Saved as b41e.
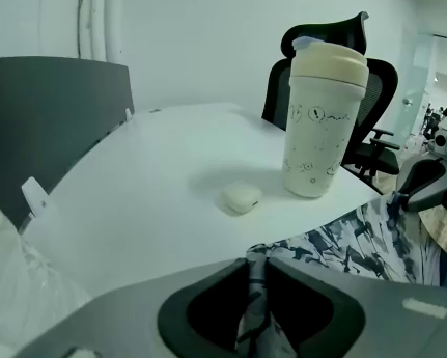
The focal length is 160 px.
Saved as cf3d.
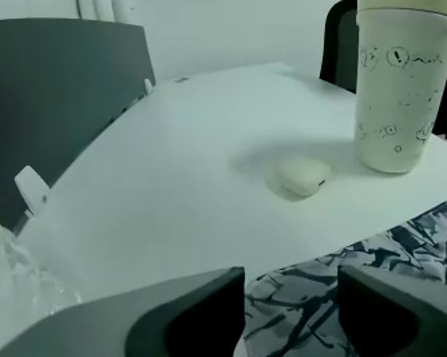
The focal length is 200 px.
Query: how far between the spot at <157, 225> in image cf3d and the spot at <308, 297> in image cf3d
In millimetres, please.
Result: about 135 millimetres
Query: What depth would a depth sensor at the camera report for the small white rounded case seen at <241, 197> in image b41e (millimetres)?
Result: about 186 millimetres
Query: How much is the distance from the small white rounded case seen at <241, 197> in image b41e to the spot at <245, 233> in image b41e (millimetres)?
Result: about 45 millimetres
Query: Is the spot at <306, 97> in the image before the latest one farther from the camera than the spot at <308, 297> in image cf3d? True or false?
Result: true
